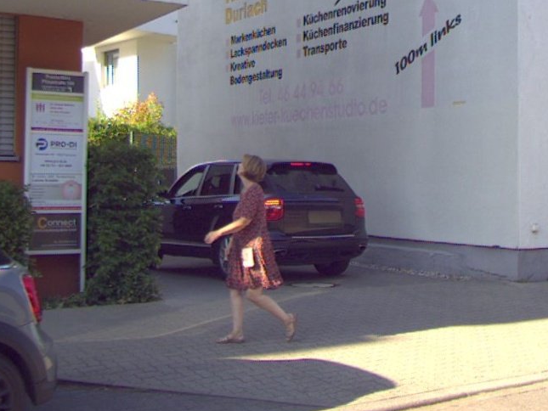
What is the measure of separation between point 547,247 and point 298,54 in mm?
6290

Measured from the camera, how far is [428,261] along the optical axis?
12.6 metres

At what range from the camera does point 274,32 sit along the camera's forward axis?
16.7 m

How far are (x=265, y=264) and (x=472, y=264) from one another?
522 cm

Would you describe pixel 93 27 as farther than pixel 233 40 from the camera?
No

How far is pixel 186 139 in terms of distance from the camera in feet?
66.8

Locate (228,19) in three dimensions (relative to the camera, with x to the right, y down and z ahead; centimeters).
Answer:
(-101, -398, 1841)

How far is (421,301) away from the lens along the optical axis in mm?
9093

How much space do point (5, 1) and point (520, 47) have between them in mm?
6724

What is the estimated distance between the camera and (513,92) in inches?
447

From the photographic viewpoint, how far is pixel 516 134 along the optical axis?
11381mm

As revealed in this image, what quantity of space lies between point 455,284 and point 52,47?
5423mm

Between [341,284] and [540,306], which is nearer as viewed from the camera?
[540,306]

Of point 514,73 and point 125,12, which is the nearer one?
point 125,12

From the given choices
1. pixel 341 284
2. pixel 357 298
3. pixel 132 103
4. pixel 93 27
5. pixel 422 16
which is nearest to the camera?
pixel 357 298

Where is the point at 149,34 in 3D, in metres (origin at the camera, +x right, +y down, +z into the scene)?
(-4.57, -6.07, 30.64)

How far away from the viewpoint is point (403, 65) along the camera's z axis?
43.6ft

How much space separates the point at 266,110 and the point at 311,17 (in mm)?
2321

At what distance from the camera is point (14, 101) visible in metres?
9.27

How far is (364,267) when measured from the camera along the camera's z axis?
37.7 ft

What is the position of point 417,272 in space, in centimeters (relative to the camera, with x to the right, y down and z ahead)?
(187, 83, 1094)

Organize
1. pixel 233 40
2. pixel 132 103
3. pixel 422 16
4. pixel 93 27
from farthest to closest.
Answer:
pixel 132 103 → pixel 233 40 → pixel 422 16 → pixel 93 27

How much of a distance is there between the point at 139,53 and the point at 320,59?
16368mm
